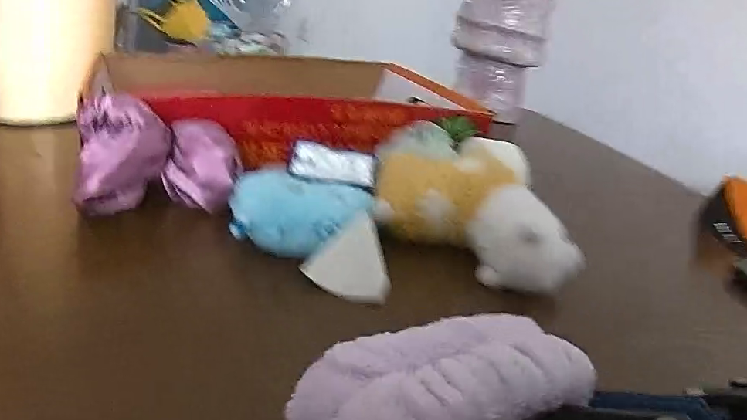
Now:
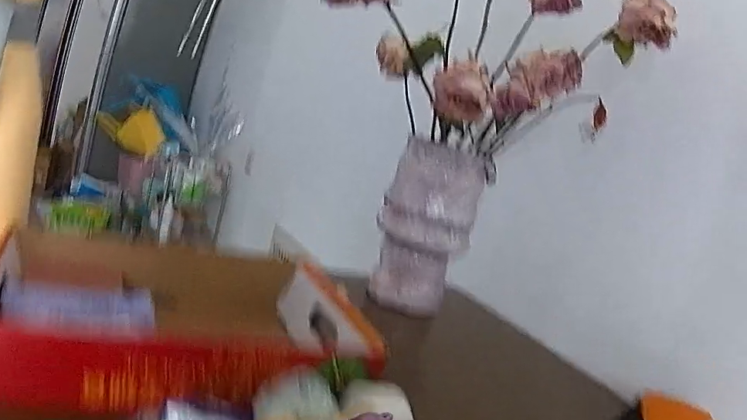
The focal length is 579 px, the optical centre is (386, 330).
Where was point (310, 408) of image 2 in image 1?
[432, 153]
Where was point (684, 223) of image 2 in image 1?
out of view
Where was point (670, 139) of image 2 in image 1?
out of view
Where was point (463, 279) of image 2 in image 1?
[537, 101]
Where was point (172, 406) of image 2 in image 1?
[302, 146]
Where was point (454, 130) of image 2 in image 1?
out of view
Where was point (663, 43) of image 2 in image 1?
out of view
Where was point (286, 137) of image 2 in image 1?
out of view
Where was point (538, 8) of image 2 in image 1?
out of view
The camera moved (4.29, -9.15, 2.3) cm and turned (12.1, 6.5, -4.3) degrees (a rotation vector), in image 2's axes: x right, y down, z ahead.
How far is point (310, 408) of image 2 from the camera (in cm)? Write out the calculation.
Match in image 1: (432, 153)
Lens distortion: too large to triangulate
Depth ≈ 38.0 cm
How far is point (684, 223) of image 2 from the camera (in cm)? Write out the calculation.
Match in image 1: out of view, so can't triangulate
Depth ≈ 67.6 cm
